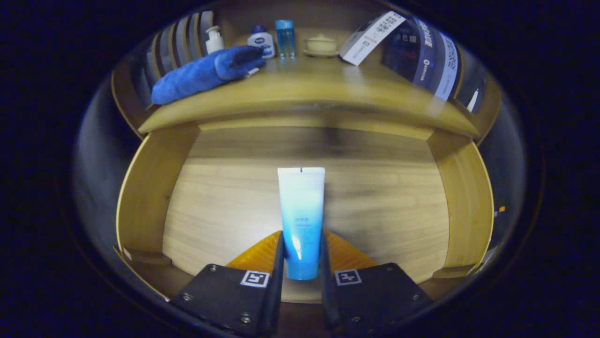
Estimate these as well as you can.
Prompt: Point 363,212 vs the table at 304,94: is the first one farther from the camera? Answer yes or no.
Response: yes

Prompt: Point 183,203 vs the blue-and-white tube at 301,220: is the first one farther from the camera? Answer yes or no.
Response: yes

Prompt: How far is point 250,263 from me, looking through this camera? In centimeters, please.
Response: around 7.9 cm

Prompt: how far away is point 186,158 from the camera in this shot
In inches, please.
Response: around 9.4 in

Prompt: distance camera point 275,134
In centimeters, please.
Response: around 25.8 cm

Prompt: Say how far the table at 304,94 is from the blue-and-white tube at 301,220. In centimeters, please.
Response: around 12.5 cm

